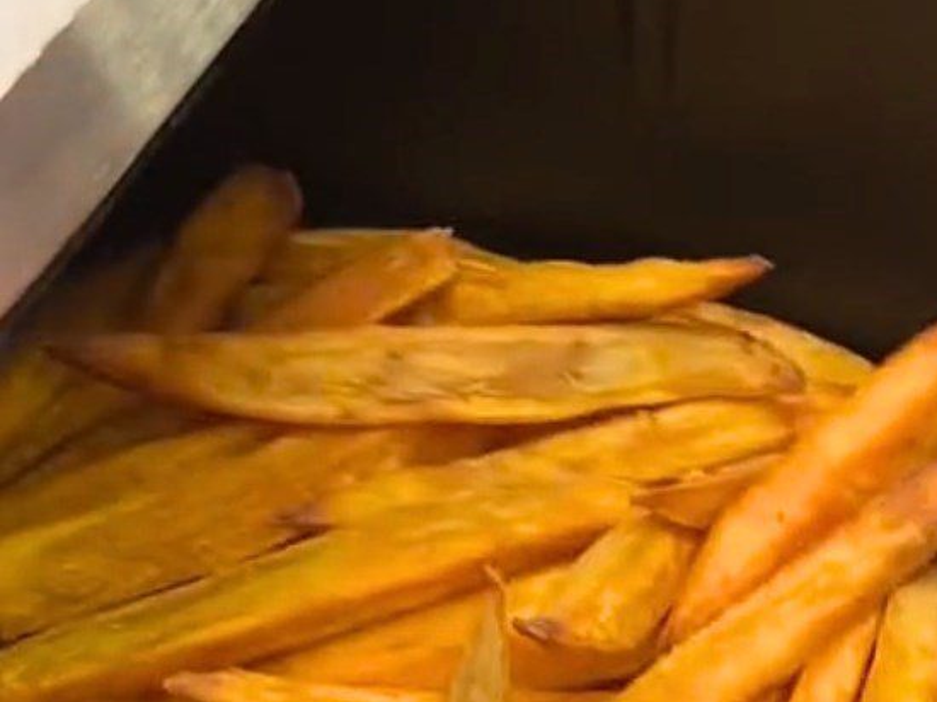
Q: Depth to the sweet potato fry at (436, 372), please. Measure in cm.
A: 56.0
Q: So how far away from us is the point at (176, 660) in this picture? Measure in cm.
A: 53.3
Q: How far into the scene is the point at (741, 503), counting from the camera? Measure in cm.
A: 54.4
Q: Tell me the distance from the viewpoint to the point at (77, 310). Measure in cm.
A: 58.7
Q: is the point at (784, 506) further away than 130 centimetres from cam
Reply YES or NO.
A: NO
Q: Tell me how far it is between the sweet potato fry at (436, 372) and the point at (741, 503). Measure in cm.
A: 5.0
